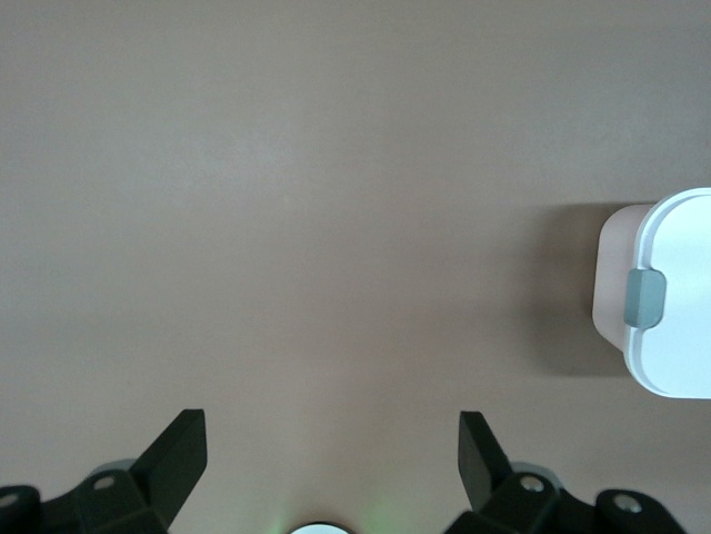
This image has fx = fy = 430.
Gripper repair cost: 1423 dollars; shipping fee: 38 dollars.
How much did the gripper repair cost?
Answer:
The gripper repair cost 1423 dollars.
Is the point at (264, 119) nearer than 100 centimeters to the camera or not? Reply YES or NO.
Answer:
YES
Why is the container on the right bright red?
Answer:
It's white, not red.
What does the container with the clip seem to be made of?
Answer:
Plastic, by the look of it.
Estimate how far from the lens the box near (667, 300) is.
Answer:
I'd say 46.8 centimeters.
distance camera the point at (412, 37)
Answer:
I'd estimate 57.6 centimeters.
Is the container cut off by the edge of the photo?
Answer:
Yes, its right side runs out of the frame.
